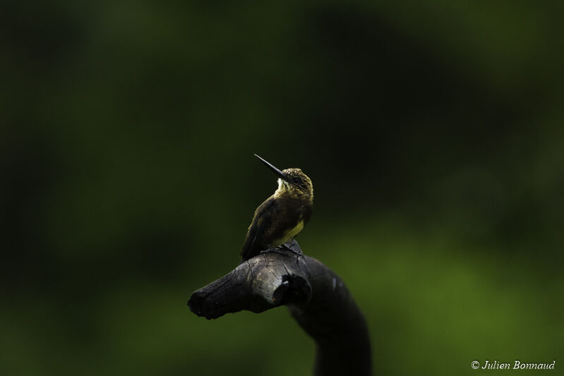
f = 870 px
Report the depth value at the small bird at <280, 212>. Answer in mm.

888 mm

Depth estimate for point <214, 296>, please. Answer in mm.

740 mm

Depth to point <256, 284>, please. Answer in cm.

75.3 cm

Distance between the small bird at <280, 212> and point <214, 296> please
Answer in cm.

17.2 cm

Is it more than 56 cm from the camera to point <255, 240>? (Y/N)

Y

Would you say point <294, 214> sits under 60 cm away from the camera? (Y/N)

N

